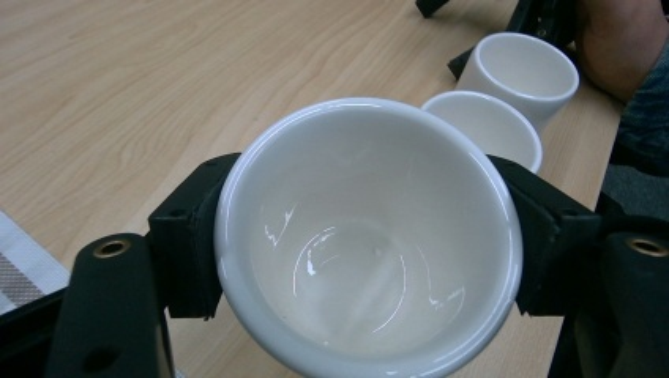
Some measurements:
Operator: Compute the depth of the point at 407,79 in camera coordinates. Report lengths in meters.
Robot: Close to 0.291 meters.
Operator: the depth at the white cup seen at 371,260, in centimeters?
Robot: Somewhere near 10.3 centimeters.
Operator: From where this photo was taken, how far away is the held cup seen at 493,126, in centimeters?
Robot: It's about 18.6 centimeters away.
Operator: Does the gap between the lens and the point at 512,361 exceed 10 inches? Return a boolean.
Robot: false
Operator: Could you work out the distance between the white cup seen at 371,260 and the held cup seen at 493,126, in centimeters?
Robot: My estimate is 12.5 centimeters.
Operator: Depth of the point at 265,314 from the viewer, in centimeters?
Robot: Around 7.2 centimeters.
